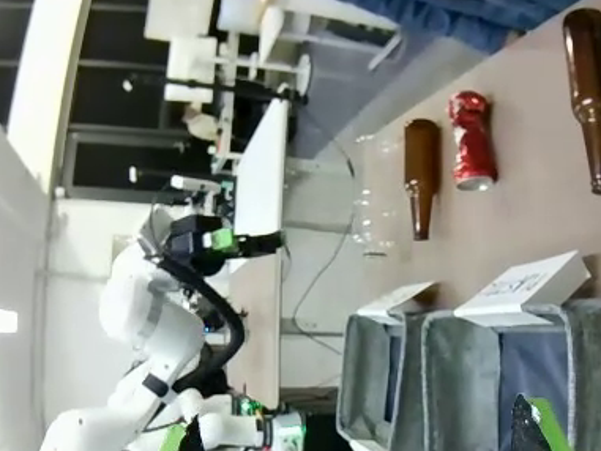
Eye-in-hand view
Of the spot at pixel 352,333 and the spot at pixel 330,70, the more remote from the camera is the spot at pixel 330,70.
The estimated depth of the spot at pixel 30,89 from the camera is four hundred ninety-one centimetres.
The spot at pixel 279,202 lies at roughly two hundred eighteen centimetres from the camera.
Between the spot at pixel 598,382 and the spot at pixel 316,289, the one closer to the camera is the spot at pixel 598,382.
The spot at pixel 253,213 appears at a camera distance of two hundred fifty-three centimetres.
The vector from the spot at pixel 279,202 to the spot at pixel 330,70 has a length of two hundred fifty-nine centimetres.
